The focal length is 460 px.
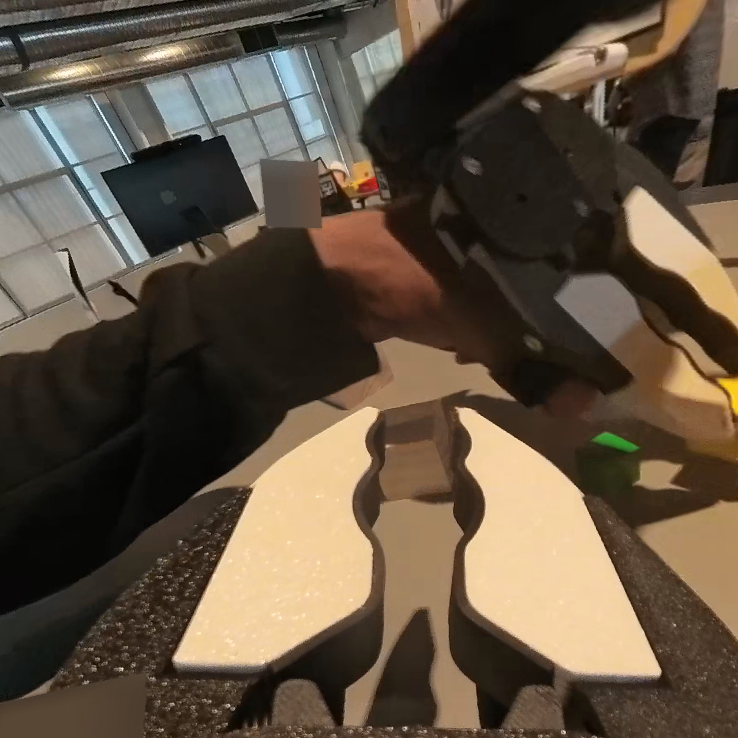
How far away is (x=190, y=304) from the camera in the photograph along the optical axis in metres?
0.222

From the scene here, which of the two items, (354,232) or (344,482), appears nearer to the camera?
(344,482)

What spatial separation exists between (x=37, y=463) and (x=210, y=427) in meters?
0.077

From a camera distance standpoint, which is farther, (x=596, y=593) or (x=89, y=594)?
(x=89, y=594)

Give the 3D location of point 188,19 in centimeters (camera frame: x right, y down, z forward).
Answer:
(-176.8, -345.9, 557.4)

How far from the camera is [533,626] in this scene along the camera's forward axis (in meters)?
0.060

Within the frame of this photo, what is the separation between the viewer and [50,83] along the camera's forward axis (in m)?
5.845

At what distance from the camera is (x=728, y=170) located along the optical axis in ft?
7.277

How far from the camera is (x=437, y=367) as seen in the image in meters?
0.389

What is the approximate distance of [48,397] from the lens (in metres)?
0.228

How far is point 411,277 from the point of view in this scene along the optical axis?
202 mm

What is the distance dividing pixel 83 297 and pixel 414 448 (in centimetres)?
252.7

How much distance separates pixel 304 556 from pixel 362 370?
0.550 ft

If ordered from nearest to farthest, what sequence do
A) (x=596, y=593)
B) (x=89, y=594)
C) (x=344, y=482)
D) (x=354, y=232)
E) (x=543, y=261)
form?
(x=596, y=593) < (x=344, y=482) < (x=543, y=261) < (x=354, y=232) < (x=89, y=594)

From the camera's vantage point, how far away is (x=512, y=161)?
169 mm

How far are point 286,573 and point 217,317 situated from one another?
164 millimetres

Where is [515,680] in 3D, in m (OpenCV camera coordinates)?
(0.021, 0.045, 0.060)

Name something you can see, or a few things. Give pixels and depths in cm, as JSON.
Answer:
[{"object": "green cube", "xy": [609, 461], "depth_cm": 19.9}, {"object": "plain wooden cube", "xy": [414, 458], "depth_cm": 11.6}]
